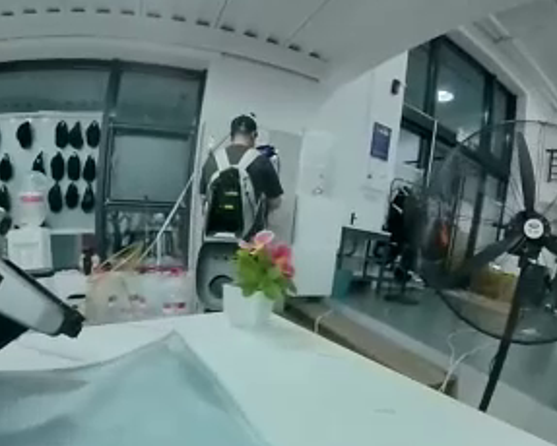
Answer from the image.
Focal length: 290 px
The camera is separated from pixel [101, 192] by 116.9in.
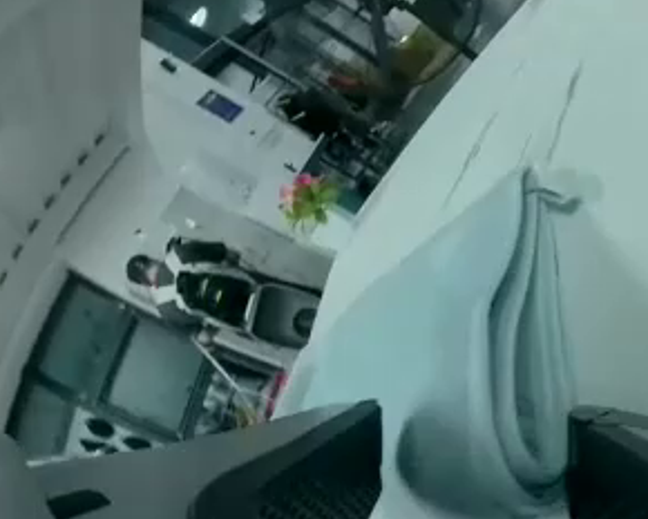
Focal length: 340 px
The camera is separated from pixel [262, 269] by 115.0in.
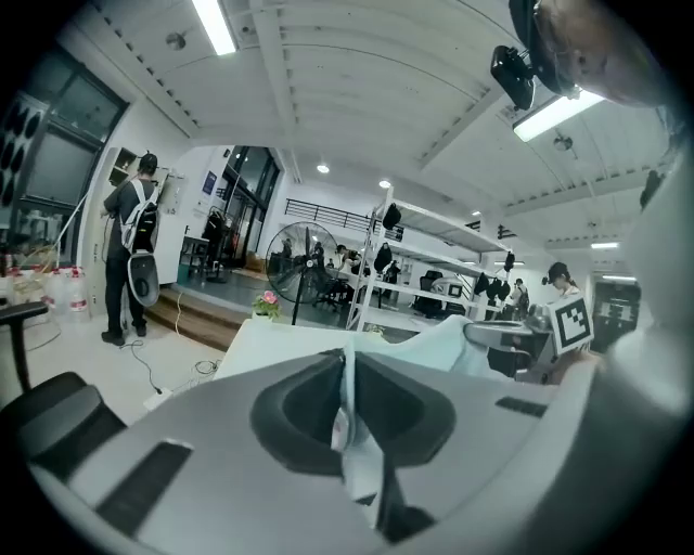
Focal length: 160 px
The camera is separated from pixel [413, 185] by 239.5in.
